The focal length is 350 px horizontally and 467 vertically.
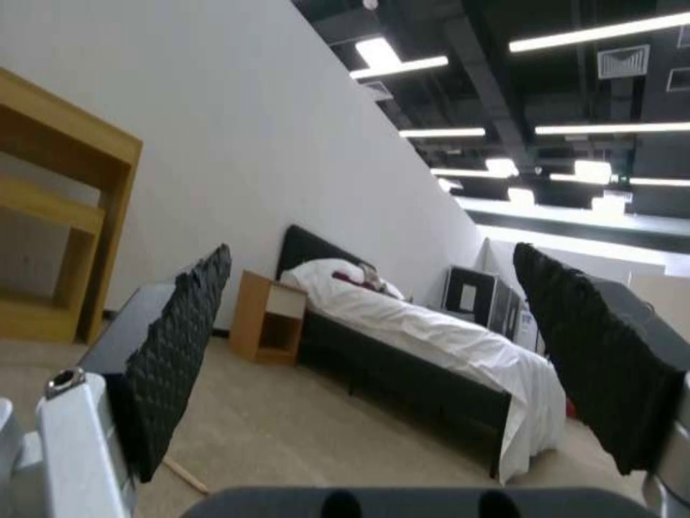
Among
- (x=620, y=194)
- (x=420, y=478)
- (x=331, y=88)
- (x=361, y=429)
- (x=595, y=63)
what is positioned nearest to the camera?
(x=420, y=478)

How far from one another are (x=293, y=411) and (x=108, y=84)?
1.67 metres

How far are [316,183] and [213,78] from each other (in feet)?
3.62

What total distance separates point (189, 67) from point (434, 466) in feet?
7.37

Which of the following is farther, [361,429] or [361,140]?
[361,140]

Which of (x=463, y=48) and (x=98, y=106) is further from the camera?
(x=463, y=48)

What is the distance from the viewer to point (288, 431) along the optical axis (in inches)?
56.81

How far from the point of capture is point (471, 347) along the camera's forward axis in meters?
1.88

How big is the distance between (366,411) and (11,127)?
6.521 ft

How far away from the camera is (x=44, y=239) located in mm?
1778

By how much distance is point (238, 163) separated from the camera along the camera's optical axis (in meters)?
2.56

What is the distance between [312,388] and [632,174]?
6.80 meters

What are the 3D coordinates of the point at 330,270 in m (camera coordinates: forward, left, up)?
(2.741, 0.124, -0.082)

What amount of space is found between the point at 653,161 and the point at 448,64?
3643 mm

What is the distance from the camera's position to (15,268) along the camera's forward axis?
1.71m

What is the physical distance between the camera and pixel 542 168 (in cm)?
681.5

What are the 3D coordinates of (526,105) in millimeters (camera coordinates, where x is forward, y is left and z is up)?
(5991, -3083, 1948)

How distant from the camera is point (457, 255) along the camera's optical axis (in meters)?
5.57

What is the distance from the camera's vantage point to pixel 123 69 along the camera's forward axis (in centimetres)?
196.1

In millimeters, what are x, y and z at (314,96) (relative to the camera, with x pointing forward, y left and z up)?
(3040, 282, 1044)

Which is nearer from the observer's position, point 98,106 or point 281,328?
point 98,106

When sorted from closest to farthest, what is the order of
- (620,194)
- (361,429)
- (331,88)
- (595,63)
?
(361,429) < (331,88) < (595,63) < (620,194)

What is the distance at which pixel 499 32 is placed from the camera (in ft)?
15.77
